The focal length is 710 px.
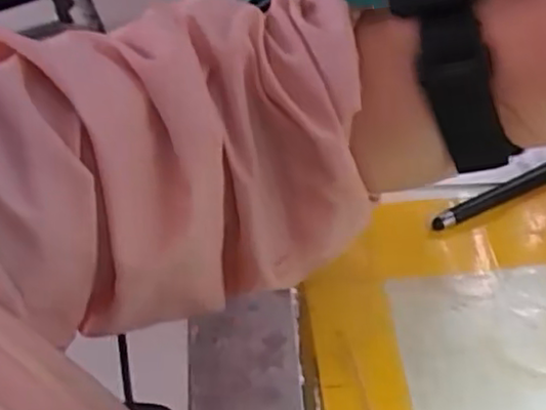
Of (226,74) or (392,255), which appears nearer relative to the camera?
(226,74)

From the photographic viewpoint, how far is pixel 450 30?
0.262 m

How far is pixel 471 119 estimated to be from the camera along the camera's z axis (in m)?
0.270

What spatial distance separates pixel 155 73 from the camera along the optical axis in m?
0.280

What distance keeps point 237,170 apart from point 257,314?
0.983 m

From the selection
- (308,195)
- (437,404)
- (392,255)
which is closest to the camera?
(308,195)

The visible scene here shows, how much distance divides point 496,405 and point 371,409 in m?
0.057

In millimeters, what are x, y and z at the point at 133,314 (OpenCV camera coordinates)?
(-59, 46, 312)

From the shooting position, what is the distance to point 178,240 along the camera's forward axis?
0.878 ft

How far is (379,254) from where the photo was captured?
37.8 centimetres

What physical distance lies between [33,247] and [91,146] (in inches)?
1.57

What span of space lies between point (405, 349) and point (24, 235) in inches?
7.24

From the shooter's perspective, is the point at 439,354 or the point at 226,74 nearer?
the point at 226,74

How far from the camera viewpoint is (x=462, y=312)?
0.350 m

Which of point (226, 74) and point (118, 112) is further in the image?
point (226, 74)

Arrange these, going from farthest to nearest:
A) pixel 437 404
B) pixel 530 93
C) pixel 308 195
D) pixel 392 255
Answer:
1. pixel 392 255
2. pixel 437 404
3. pixel 308 195
4. pixel 530 93

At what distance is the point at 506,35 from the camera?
0.250 m

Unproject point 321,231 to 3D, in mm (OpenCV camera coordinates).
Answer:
(21, 11, 298)

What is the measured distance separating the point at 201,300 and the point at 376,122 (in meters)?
0.109

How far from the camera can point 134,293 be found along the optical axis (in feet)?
0.937

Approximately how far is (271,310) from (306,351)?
0.904 meters

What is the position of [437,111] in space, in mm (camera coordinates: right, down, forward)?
(65, -37, 273)

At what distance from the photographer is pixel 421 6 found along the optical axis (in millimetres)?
270
